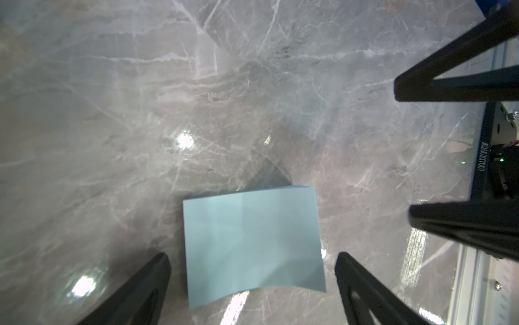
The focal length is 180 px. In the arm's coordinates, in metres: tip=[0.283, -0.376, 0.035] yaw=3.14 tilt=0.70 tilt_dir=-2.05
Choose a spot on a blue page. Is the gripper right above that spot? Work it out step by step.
Blue page: pixel (253, 240)
Spot straight below the gripper: (247, 255)
Offset right in the image ≈ 0.003 m
Offset up in the image ≈ 0.007 m
Image right, in the arm's axes = (cos(yaw), sin(yaw)) = (cos(3.14), sin(3.14)) = (-1.000, 0.002)
Image up, in the arm's axes = (-sin(yaw), cos(yaw)) = (-0.002, -1.000)
Move = offset right · image right + offset up · image up = 0.003 · (-1.000, 0.002) + 0.007 · (-0.002, -1.000) = (-0.003, -0.007) m
Target = tip + move = (0.283, -0.376) + (-0.003, -0.007) = (0.280, -0.383) m
Distance to move = √((-0.003)² + (-0.007)²) = 0.008 m
Lined up (within 0.02 m)? 0.008 < 0.02, so yes
